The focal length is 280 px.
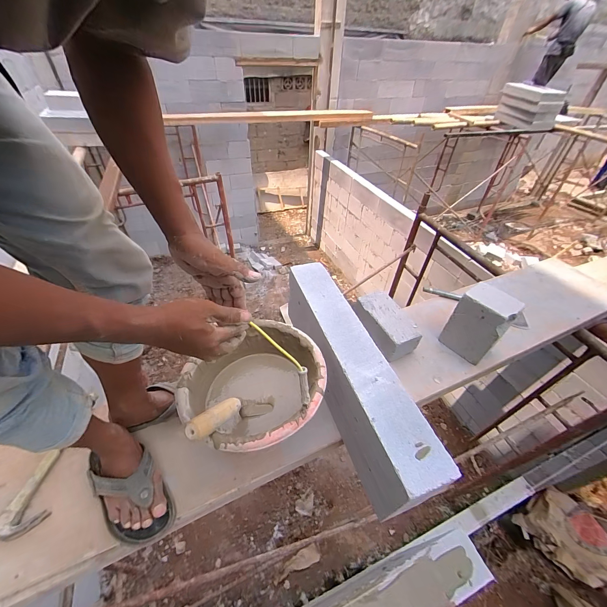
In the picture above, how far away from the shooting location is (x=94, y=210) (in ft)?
1.252

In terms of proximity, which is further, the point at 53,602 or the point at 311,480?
the point at 311,480

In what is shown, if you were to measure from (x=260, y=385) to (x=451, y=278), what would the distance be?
82.91 inches

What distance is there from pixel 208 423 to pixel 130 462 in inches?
8.88

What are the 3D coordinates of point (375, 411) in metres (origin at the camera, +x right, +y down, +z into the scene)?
(0.130, 0.194, 0.511)

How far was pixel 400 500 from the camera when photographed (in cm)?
44.2

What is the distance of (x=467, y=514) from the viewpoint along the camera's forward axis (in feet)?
5.477

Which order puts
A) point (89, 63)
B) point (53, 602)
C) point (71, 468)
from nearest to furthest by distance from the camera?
point (89, 63)
point (71, 468)
point (53, 602)

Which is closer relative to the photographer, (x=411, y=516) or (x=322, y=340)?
(x=322, y=340)

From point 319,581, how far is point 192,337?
6.172 feet

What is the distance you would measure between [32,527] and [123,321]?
52.0cm

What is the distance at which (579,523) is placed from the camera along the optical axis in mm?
1609

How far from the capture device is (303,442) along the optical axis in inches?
25.73

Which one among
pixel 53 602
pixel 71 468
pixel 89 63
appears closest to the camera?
pixel 89 63

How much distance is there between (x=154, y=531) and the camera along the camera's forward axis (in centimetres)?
51.1

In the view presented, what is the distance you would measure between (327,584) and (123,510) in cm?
156.1

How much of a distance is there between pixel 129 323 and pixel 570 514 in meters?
2.490

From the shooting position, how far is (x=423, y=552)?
0.634m

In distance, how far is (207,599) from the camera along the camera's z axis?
153.8 cm

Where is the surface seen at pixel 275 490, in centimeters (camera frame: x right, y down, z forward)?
(-18.8, 126.4, 191.8)

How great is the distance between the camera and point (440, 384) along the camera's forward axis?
30.37 inches

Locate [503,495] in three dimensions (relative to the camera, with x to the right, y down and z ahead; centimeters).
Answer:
(121.5, 116.5, 172.1)
